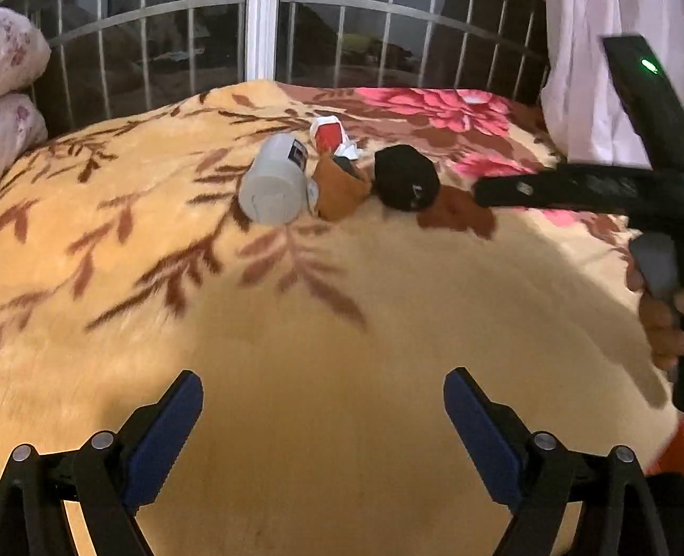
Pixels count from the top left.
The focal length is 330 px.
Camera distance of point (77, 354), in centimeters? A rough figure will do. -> It's roughly 13 cm from the lens.
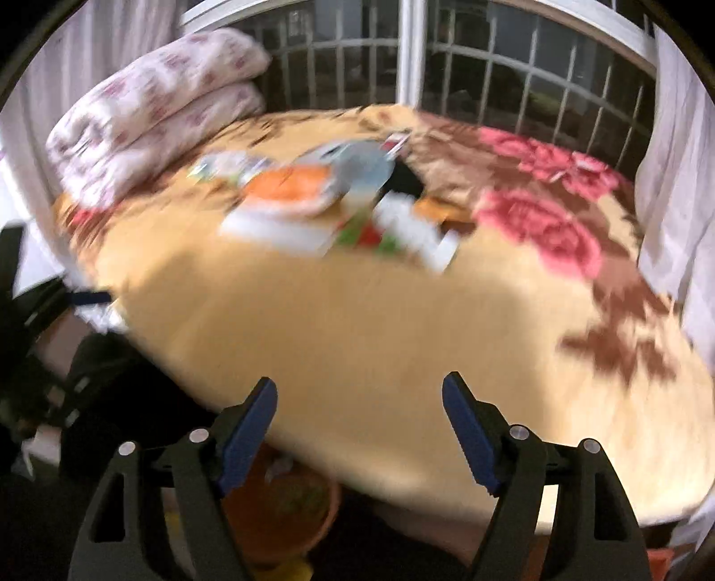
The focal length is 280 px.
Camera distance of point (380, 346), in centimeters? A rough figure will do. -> It's roughly 18 cm from the lens.
